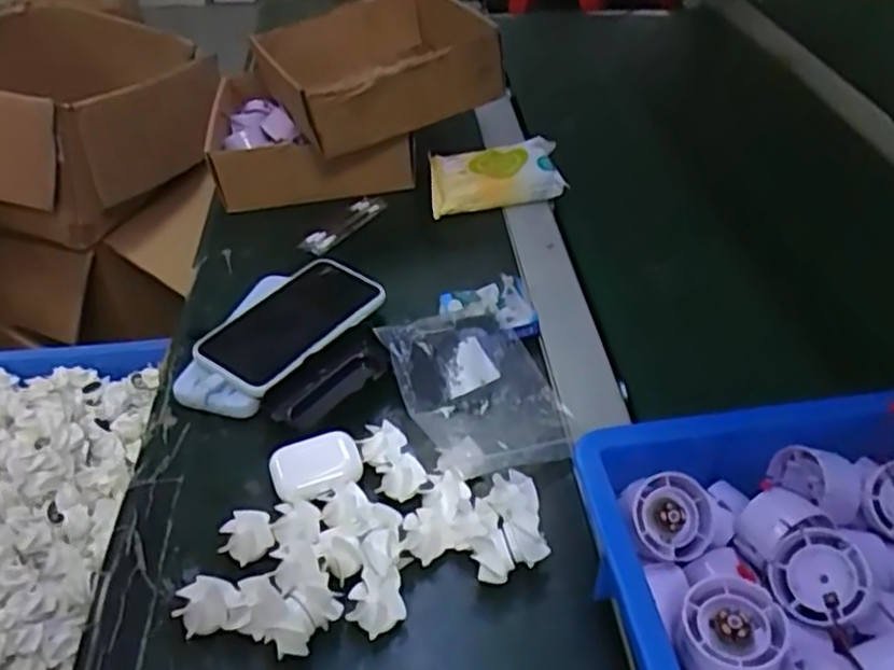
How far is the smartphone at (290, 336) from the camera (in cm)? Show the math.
Edge pixels: (222, 377), (360, 272)
Real size across the view ≈ 14.0 cm
Size in pixels = √((360 - 222)² + (377 - 272)²) = 173 px
Focal length ≈ 730 px
Distance = focal length × real size / size in pixels = 730 × 14.0 / 173 = 59.1 cm
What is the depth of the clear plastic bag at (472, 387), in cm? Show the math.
Edge pixels: (374, 330), (570, 453)
Real size across the view ≈ 16.9 cm
Size in pixels = √((570 - 374)² + (453 - 330)²) = 231 px
Distance = focal length × real size / size in pixels = 730 × 16.9 / 231 = 53.4 cm
